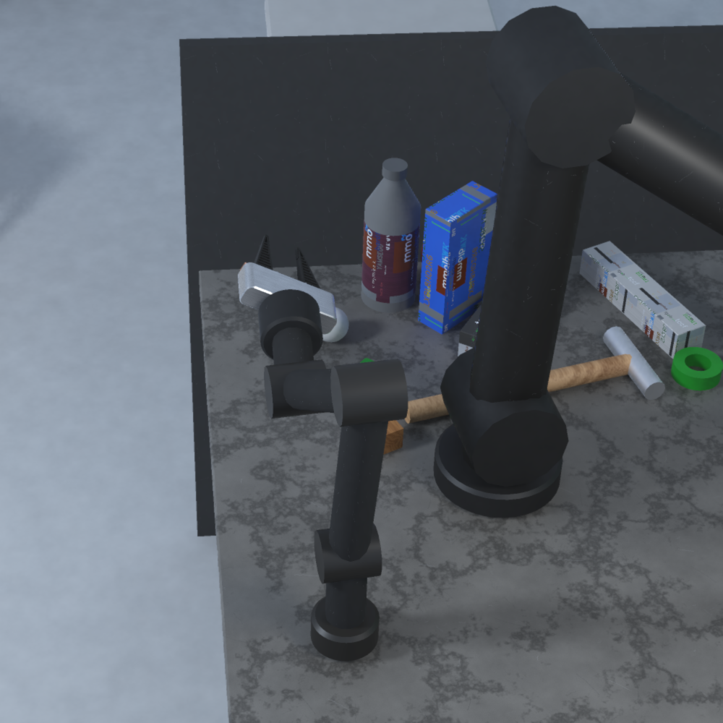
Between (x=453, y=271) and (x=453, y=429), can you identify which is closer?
(x=453, y=429)

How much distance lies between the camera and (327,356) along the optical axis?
2.151 m

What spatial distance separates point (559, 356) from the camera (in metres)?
2.166

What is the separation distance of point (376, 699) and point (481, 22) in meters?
1.960

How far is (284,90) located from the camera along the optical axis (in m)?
2.459

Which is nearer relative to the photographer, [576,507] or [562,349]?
[576,507]

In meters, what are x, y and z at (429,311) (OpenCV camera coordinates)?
(0.083, -0.061, 2.185)

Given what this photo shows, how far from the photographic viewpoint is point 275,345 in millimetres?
1790

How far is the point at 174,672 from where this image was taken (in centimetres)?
275.9

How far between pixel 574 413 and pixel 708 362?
18.8 cm

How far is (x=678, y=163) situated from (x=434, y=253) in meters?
0.503

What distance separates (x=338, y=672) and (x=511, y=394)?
13.44 inches

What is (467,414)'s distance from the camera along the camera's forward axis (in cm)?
190.1

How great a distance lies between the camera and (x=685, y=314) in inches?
85.59

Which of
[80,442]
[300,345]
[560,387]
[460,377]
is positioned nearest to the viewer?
[300,345]

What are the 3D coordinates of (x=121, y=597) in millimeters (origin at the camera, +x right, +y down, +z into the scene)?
(-385, 379, 2875)

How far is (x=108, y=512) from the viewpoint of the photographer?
3024mm
